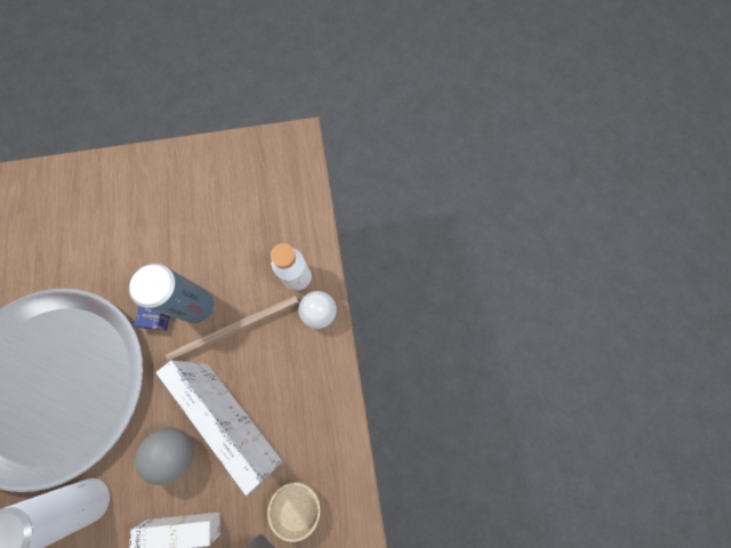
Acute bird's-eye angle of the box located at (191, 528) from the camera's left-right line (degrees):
5 deg
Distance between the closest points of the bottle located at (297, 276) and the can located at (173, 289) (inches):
4 inches
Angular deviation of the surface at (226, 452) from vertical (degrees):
90 deg
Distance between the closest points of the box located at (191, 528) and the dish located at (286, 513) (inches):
3 inches
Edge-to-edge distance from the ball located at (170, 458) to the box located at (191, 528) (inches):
2 inches
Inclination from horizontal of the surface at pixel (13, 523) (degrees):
0 deg
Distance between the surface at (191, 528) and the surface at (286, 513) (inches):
4 inches
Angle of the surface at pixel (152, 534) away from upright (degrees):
90 deg
